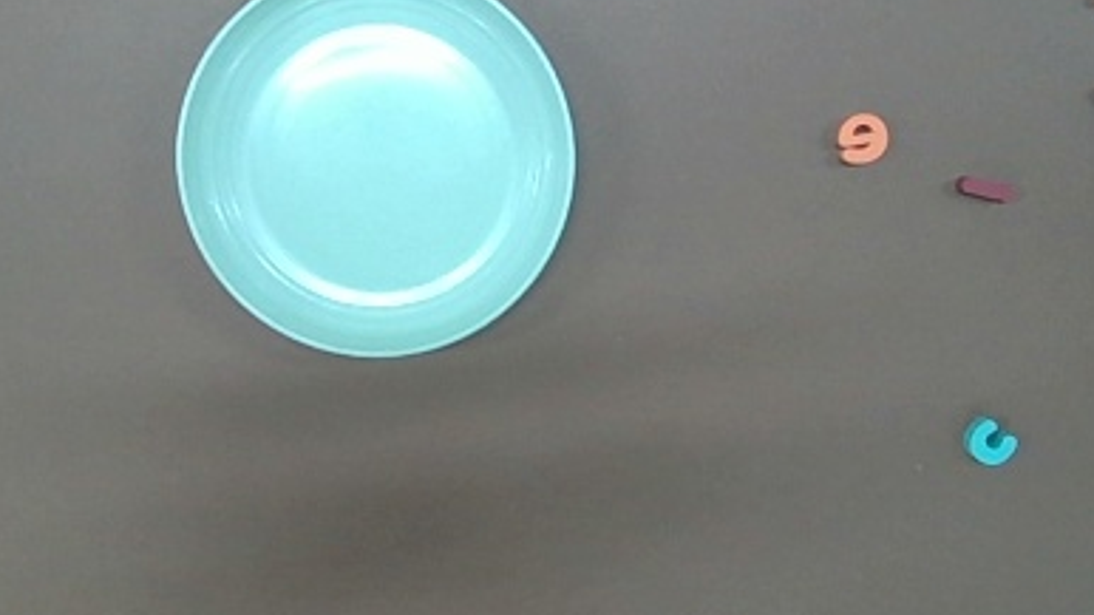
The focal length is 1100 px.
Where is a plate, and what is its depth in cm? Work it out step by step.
Location: (378, 140)
Edge pixels: (177, 157), (573, 157)
Span in the image = 573 − 177 = 396 px
Real span ≈ 19.7 cm
Depth = focal length × real span ÷ span in the image = 1100 × 19.7 ÷ 396 = 54.7 cm
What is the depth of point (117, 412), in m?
0.584
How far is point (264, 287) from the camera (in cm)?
55.9
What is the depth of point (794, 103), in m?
0.566
